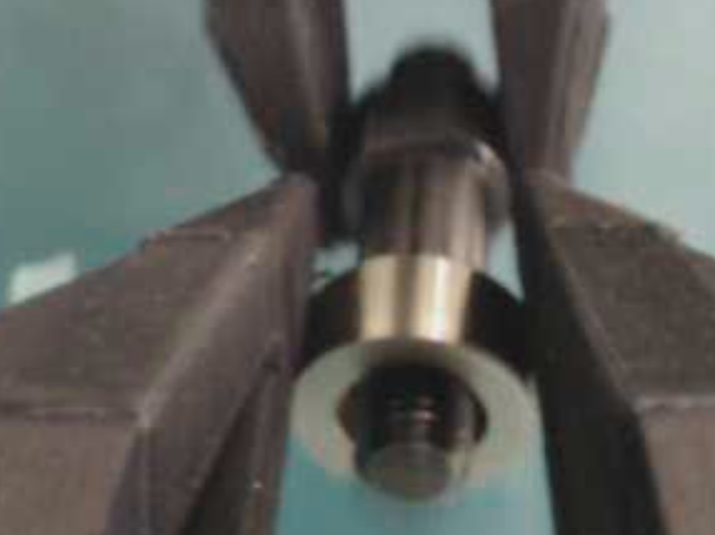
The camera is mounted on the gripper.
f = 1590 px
**Question:** Say how far the shaft at pixel <428, 203> is from pixel <86, 481>. Roughly is fine.
**Answer:** Approx. 8 centimeters

**Question:** Using depth, how far is pixel <688, 523> from pixel <163, 78>? Roughly is fine.
**Answer:** Approx. 24 centimeters

**Question:** Which is at a greater distance from the camera, the shaft at pixel <428, 203> or pixel <76, 446>?
**Answer:** The shaft at pixel <428, 203>

**Question:** Need to know the nearer one: pixel <86, 481> or pixel <288, 16>.
**Answer:** Pixel <86, 481>

